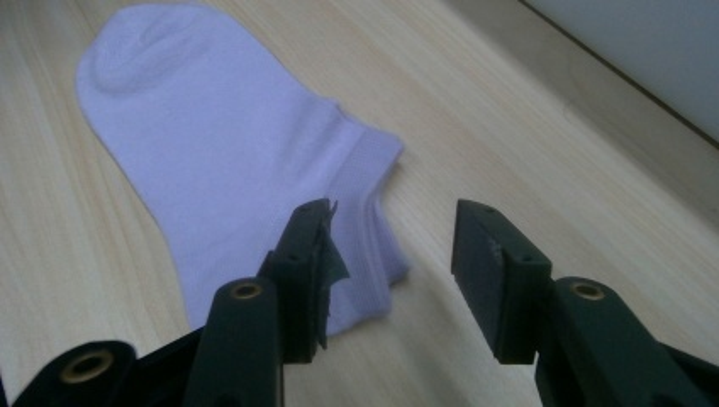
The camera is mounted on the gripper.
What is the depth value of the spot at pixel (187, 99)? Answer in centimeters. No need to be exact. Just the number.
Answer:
17
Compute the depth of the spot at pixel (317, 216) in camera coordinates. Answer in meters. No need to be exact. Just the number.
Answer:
0.09
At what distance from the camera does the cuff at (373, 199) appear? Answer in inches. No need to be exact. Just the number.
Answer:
6
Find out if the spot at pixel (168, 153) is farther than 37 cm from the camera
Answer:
Nope.
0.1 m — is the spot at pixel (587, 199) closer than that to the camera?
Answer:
Nope.
